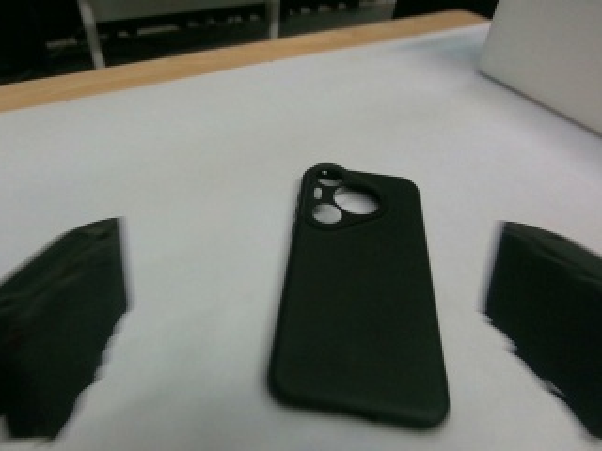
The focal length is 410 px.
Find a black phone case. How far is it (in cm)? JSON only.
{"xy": [358, 301], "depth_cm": 20.6}
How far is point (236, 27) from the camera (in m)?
2.178
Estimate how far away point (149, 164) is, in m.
0.291
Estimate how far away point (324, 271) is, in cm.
21.8
